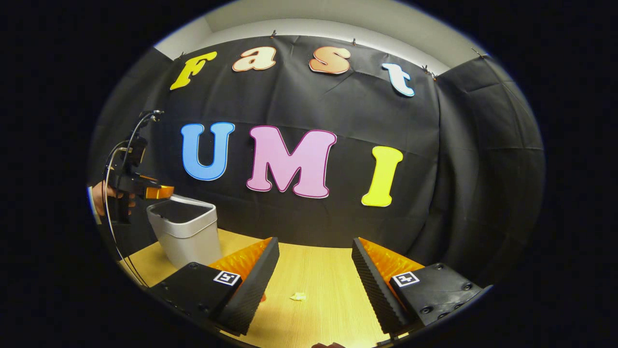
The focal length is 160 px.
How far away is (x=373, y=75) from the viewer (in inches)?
24.09

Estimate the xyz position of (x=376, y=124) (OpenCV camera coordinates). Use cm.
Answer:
(31.6, -28.4, 65.2)

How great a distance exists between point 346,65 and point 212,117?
0.752 meters

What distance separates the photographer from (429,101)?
2.050 feet

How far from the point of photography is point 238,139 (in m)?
0.671

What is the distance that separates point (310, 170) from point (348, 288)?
57.7cm

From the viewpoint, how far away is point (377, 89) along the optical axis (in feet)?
2.048

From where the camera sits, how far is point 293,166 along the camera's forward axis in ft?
2.240

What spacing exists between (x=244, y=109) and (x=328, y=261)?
908 millimetres

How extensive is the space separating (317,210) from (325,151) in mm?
311

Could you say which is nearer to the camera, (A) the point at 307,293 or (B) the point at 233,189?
(A) the point at 307,293

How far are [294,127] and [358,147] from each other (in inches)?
11.99

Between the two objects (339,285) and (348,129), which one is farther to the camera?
(348,129)

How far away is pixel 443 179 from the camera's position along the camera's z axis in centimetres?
65.6

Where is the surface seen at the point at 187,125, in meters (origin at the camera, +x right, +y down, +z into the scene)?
(-0.608, -0.295, 0.553)

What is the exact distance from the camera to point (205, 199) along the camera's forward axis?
0.644 metres

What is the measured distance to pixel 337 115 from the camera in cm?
64.9

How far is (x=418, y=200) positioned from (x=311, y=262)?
0.670 m

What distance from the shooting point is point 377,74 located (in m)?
0.610

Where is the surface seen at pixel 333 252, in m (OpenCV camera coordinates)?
(0.122, 0.422, 0.695)
